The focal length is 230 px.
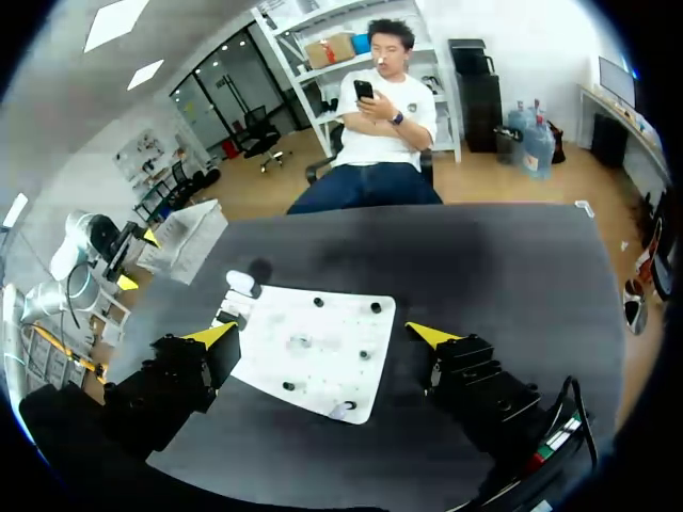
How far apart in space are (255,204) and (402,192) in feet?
6.40

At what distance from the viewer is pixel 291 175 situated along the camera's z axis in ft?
8.19

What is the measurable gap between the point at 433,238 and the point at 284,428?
329 mm

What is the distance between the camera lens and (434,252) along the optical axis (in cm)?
29.4

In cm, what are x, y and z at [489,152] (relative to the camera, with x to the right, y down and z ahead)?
(141.6, -85.5, 149.1)

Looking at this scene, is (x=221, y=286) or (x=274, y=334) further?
(x=221, y=286)

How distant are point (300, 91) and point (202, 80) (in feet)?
10.80

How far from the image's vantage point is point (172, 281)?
0.53 meters

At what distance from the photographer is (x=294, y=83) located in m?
1.46

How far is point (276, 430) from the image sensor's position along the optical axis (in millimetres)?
205

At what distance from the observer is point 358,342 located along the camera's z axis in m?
0.25

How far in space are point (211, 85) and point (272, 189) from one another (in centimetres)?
298.5

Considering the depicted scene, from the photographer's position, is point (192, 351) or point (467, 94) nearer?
point (192, 351)

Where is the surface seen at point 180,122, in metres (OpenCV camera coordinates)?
(-3.212, -2.751, 3.554)

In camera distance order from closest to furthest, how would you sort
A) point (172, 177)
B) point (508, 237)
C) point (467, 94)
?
point (508, 237), point (467, 94), point (172, 177)

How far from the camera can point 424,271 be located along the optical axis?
282mm

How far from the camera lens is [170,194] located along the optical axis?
9.801ft

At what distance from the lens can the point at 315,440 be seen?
0.610 feet

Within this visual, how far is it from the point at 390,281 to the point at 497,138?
71.54 inches

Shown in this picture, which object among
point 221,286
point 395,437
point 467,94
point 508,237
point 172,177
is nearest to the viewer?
point 395,437

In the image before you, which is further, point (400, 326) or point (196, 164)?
point (196, 164)

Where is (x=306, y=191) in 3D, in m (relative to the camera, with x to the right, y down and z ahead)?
(-0.095, -0.245, 0.948)

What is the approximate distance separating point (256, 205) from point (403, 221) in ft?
7.31
